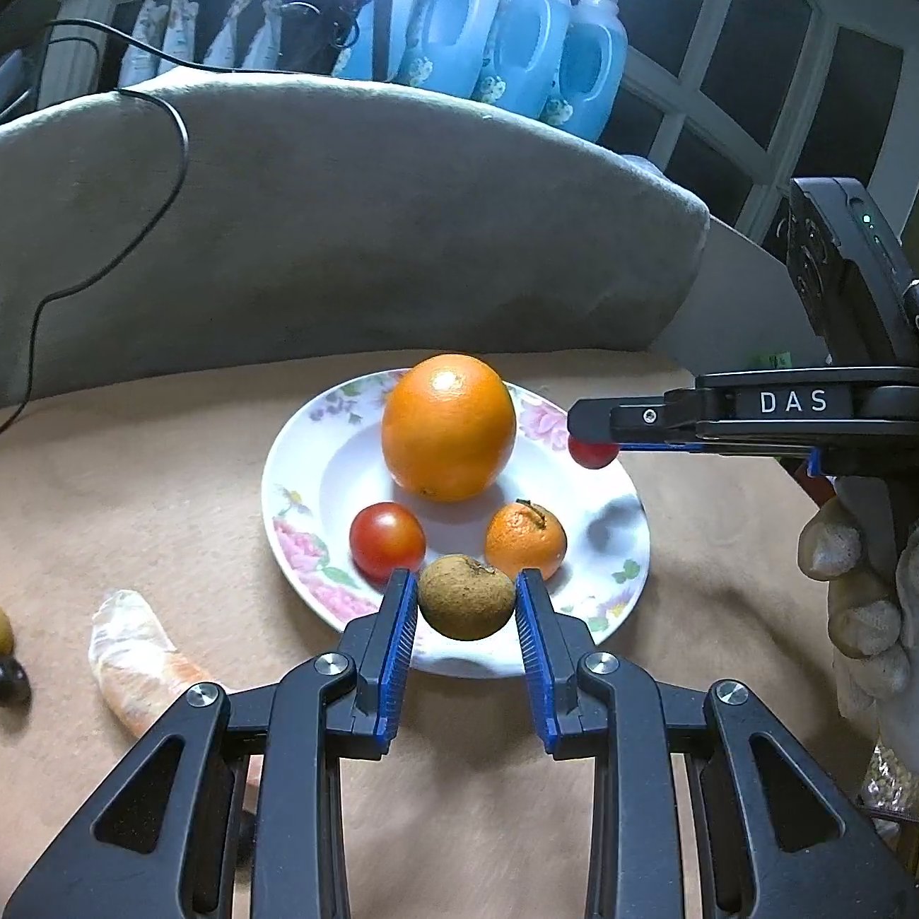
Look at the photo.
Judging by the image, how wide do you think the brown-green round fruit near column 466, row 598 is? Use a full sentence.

Measured across, the brown-green round fruit near column 466, row 598 comes to 2.7 centimetres.

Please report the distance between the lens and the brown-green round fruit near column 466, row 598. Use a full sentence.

The distance between the lens and the brown-green round fruit near column 466, row 598 is 10.9 centimetres.

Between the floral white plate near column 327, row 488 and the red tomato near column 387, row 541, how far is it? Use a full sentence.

The 3D distance between the red tomato near column 387, row 541 and the floral white plate near column 327, row 488 comes to 4.7 centimetres.

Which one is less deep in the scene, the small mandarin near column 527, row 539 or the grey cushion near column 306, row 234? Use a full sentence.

Comparing the small mandarin near column 527, row 539 and the grey cushion near column 306, row 234, the smaller distance from the camera belongs to the small mandarin.

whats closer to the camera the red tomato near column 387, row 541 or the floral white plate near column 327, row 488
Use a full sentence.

Between the red tomato near column 387, row 541 and the floral white plate near column 327, row 488, the one that comes first in depth is the red tomato.

